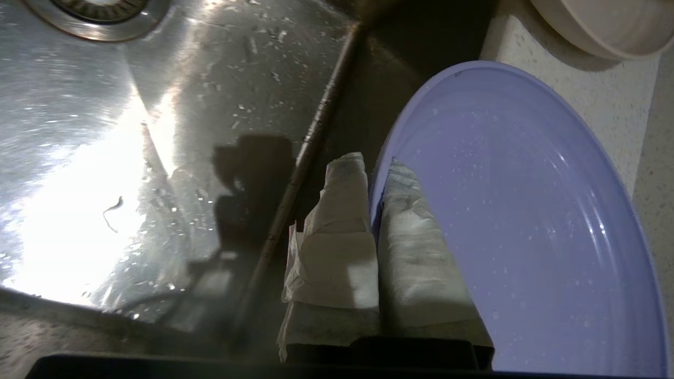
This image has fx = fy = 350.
Give the depth of the spot at x=220, y=125 relative to the camera. [millimetres] Roughly is fine. Answer: 342 millimeters
What is the distance between the camera and the spot at x=586, y=79, in millimetres? Roughly is fine. Answer: 235 millimeters
So how far away from us is the spot at x=212, y=165 in this picture, in millimetres? Roughly is fine. Answer: 336 millimeters
Estimate how far from the lens the spot at x=4, y=72 is. [millimetres] Roughly is fine. Answer: 275 millimeters
How far is the spot at x=586, y=79 from the spot at x=166, y=229, in millimetres? Roughly is fine. Answer: 354 millimeters
